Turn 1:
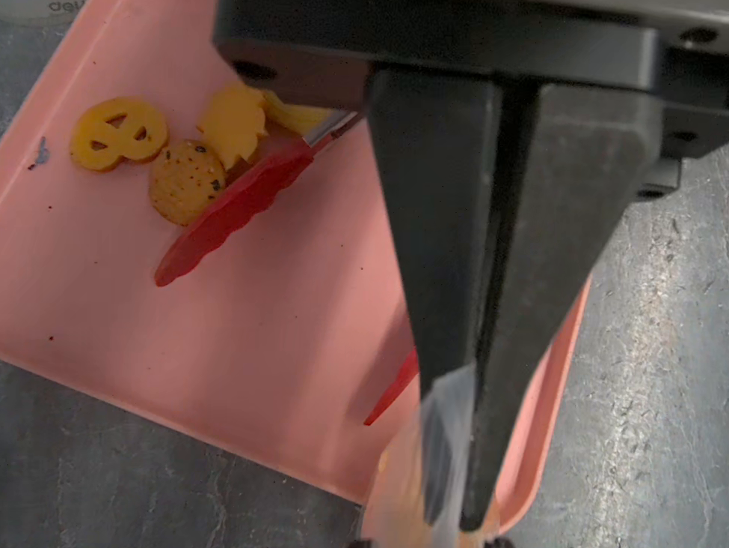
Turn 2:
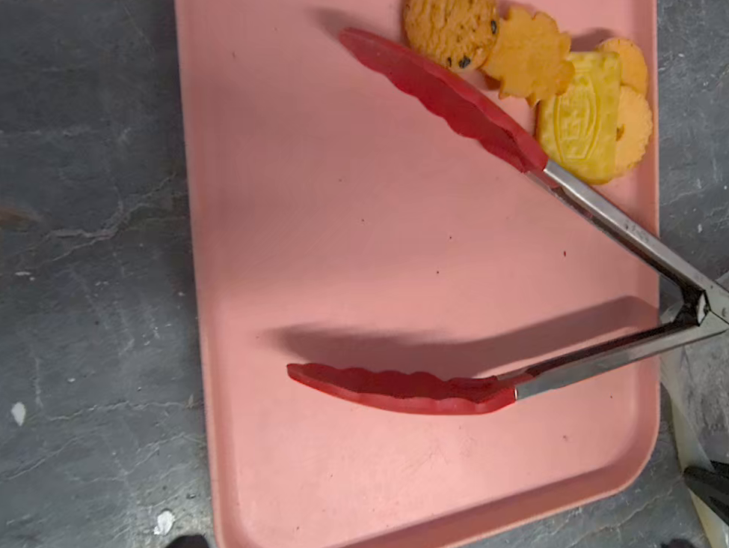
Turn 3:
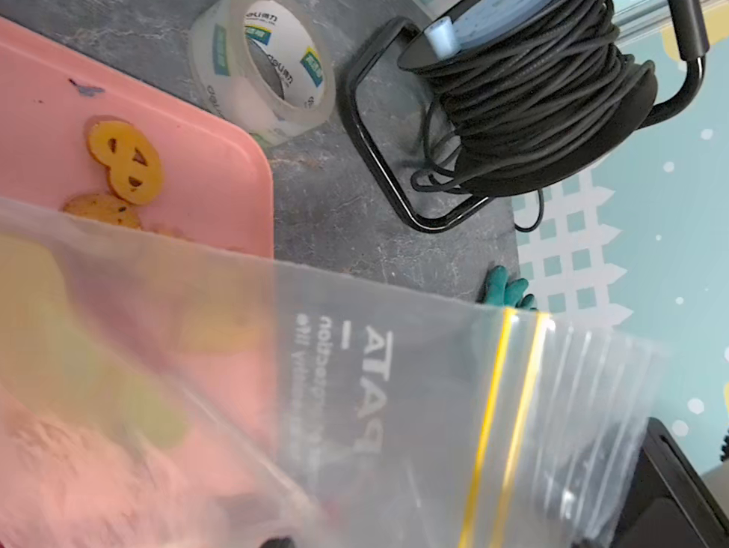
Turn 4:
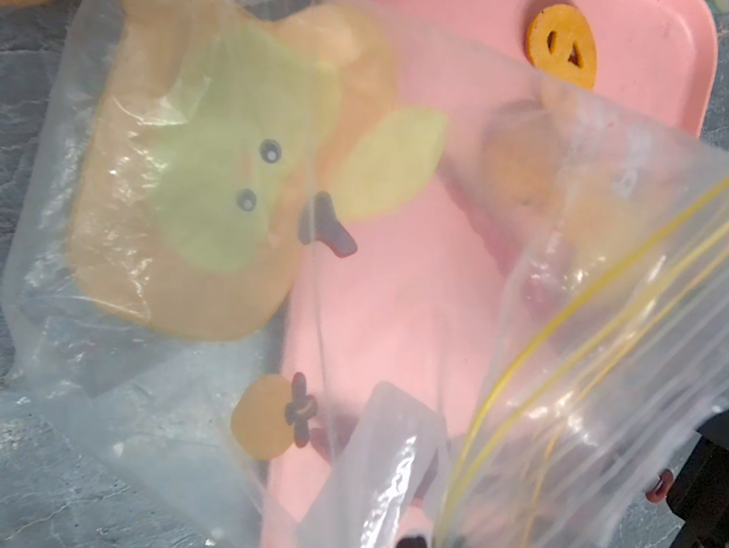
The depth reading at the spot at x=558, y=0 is twenty-three centimetres.
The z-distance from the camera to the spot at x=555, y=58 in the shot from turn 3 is forty-one centimetres.
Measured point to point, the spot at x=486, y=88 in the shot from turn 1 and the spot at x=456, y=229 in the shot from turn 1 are two centimetres apart.
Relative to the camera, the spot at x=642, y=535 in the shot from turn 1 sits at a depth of twenty-two centimetres.
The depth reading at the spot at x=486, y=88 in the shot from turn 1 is eight centimetres.
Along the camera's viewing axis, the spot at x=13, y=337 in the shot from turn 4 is nineteen centimetres out.
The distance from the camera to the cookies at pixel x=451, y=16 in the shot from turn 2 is twenty centimetres.
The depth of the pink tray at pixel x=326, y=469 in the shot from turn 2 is twenty-one centimetres.
